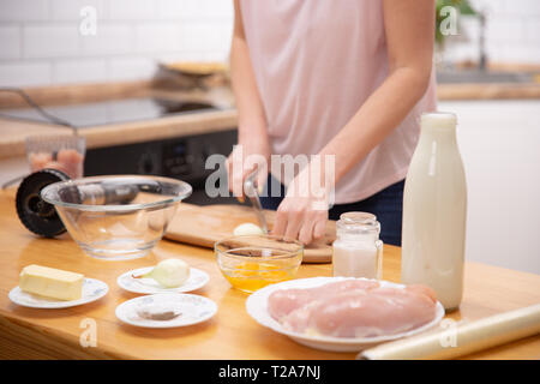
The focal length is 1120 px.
[request] Which of these is closer to the viewer: point (97, 211) or the raw chicken breast near (365, 312)? Answer in JSON.
[reply] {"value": "raw chicken breast near (365, 312)"}
[request] Estimate depth: point (443, 233). Measure in m. Answer in JSON.
[reply] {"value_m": 1.45}
[request] In the actual world, the glass milk bottle near (435, 211) is how far from the small glass bowl near (117, 211)? Measure in m. Answer in JSON.
[reply] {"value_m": 0.52}
[request] From the raw chicken breast near (365, 312), how far is the white plate near (313, 340)? Measure in m. Answer in JSON.
[reply] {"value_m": 0.07}
[request] How far are point (173, 304) and the salt shaker near (358, 246) from each other? Measure in m. Answer in JSON.
[reply] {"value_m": 0.27}
[request] Camera distance of the glass milk bottle near (435, 211)? Measure in m. Answer in JSON.
[reply] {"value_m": 1.45}
[request] What's the distance from my viewpoint to the small glass bowl near (117, 211)? Measure in m. Answer in JSON.
[reply] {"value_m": 1.72}
